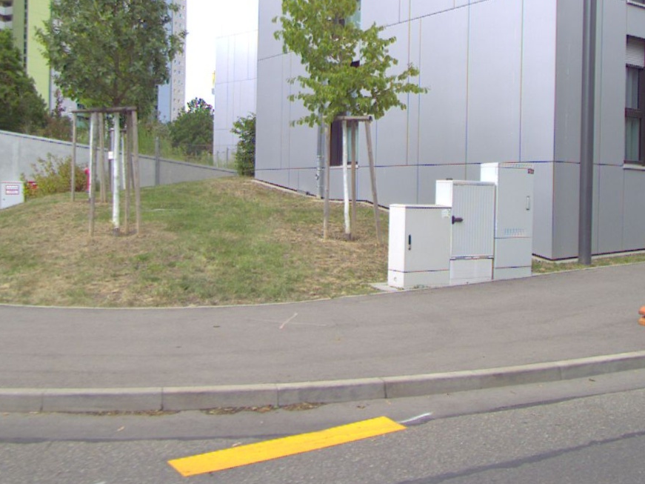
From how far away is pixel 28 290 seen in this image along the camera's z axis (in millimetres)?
8223

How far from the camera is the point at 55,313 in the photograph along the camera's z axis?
22.9ft

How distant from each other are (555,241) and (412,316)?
5659mm

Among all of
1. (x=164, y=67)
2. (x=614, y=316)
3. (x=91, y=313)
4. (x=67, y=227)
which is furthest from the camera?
(x=67, y=227)

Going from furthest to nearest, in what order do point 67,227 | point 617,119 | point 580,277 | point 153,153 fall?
1. point 153,153
2. point 617,119
3. point 67,227
4. point 580,277

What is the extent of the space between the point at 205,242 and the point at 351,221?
2.91m

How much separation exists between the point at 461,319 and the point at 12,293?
4.98 meters

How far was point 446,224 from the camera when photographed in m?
9.84

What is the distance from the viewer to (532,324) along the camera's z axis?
7129 millimetres

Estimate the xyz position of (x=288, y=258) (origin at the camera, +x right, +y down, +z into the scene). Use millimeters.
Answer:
(-483, 210, 10027)

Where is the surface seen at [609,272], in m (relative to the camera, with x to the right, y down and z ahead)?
(3.91, 0.39, 10.25)

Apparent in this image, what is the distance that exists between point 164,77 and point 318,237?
340 centimetres

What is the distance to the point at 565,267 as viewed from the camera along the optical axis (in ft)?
35.0

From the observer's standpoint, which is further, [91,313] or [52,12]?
[52,12]

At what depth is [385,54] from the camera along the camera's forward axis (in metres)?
12.4

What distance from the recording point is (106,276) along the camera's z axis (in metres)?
8.77

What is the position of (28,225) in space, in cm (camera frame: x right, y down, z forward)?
(-509, -27, 1237)

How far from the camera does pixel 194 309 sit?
24.2 feet

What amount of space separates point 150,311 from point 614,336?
4.36m

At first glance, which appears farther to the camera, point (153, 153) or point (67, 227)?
point (153, 153)

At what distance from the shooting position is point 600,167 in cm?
1283

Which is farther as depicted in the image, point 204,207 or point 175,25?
point 204,207

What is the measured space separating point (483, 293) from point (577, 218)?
351cm
